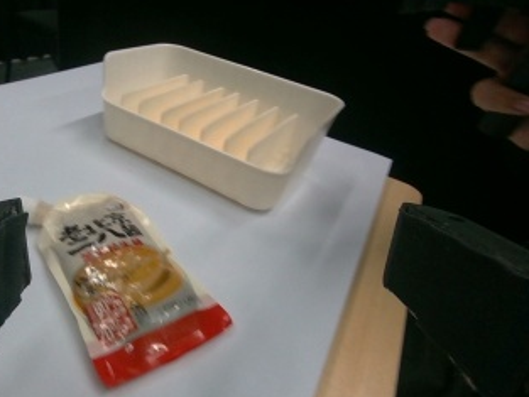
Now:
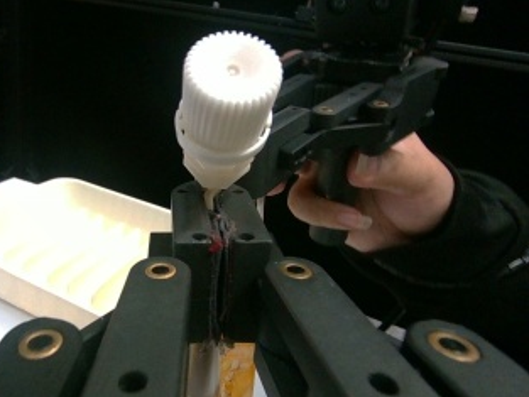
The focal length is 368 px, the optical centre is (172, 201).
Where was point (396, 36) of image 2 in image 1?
moved
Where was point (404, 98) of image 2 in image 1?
moved
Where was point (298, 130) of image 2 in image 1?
moved
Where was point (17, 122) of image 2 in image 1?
[102, 23]
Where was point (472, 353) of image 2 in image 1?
on the gripper
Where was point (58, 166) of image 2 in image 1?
hidden
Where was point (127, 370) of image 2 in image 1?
on the gripper
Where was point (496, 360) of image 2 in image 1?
on the gripper
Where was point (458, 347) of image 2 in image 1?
on the gripper
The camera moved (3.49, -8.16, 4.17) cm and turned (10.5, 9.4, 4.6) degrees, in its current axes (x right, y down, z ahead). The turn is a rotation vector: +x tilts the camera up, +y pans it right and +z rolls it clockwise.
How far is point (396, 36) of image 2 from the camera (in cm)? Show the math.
Match in image 1: it moved, so can't triangulate
Depth by eye ≈ 17.5 cm
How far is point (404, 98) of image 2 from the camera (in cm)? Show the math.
Match in image 1: it moved, so can't triangulate
Depth by eye ≈ 14.8 cm
